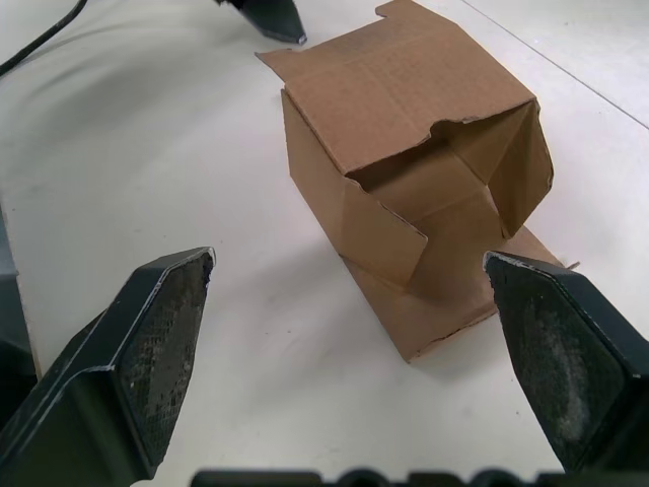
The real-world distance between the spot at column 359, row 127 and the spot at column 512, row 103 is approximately 6.7cm.
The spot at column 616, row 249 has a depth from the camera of 19.8cm.
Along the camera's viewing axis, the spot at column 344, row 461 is 15.4cm out.
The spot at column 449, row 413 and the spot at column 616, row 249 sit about 12.2cm from each other.
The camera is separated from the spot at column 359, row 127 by 17.1cm.
